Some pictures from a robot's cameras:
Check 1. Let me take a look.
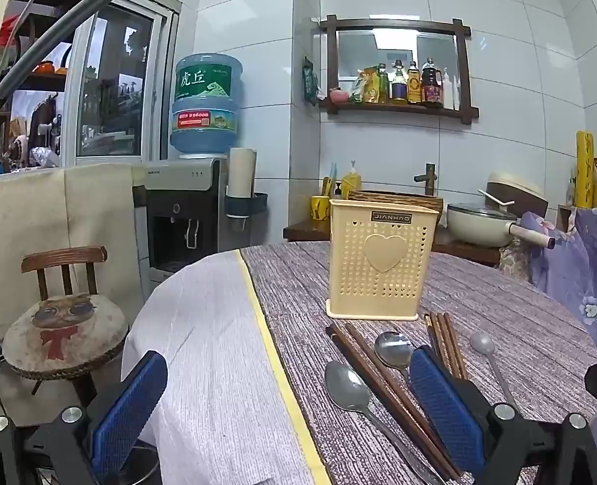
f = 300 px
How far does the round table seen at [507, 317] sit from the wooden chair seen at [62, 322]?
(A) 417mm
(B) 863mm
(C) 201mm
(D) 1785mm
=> (B) 863mm
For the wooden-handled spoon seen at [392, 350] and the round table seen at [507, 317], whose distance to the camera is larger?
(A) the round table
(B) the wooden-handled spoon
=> (A) the round table
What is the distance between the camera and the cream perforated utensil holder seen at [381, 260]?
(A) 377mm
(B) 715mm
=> (A) 377mm
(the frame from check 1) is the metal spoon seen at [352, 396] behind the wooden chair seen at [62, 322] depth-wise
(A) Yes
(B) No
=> (B) No
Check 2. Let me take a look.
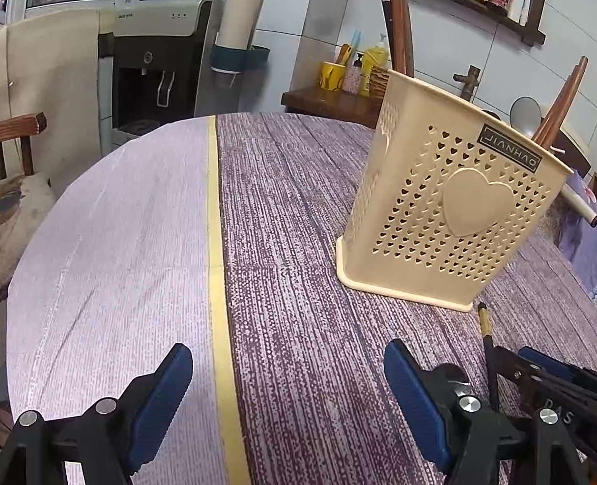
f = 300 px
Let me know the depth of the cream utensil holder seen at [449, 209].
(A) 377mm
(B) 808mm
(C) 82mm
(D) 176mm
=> (D) 176mm
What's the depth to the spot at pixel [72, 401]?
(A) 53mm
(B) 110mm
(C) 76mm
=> (B) 110mm
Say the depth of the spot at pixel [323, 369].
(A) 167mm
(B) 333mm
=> (A) 167mm
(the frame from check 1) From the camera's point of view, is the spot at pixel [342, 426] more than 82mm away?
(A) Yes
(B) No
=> (A) Yes
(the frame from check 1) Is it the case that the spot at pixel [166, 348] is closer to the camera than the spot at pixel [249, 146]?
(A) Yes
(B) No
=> (A) Yes
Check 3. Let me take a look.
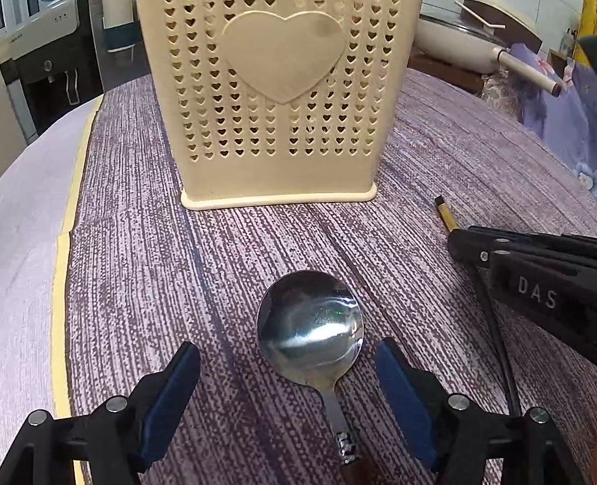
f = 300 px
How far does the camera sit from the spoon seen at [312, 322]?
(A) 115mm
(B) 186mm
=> (A) 115mm
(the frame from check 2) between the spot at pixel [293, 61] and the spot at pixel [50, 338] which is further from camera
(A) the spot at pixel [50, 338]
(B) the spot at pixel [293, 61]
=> (B) the spot at pixel [293, 61]
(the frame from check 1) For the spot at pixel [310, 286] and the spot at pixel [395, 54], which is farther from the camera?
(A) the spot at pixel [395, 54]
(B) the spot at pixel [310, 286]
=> (A) the spot at pixel [395, 54]
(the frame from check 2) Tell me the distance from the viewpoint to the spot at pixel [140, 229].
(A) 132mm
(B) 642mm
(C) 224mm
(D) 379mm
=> (C) 224mm
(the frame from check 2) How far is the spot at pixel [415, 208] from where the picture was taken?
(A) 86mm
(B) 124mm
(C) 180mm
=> (C) 180mm
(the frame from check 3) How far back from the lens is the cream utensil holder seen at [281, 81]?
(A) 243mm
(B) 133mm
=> (B) 133mm
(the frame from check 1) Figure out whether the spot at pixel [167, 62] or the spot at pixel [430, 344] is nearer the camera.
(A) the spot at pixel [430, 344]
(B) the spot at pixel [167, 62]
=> (A) the spot at pixel [430, 344]
